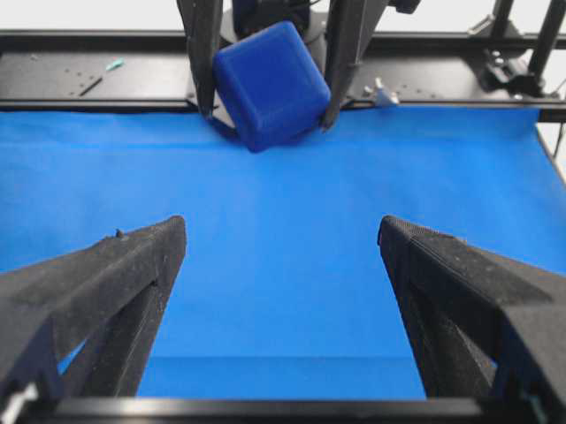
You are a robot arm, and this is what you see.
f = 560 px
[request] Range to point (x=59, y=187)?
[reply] I'd estimate 570 mm.
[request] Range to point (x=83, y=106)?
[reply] I'd estimate 646 mm.
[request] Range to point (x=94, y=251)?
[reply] I'd estimate 127 mm.
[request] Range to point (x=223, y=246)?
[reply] I'd estimate 518 mm.
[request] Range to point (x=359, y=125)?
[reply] I'd estimate 633 mm.
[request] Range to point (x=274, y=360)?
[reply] I'd estimate 436 mm.
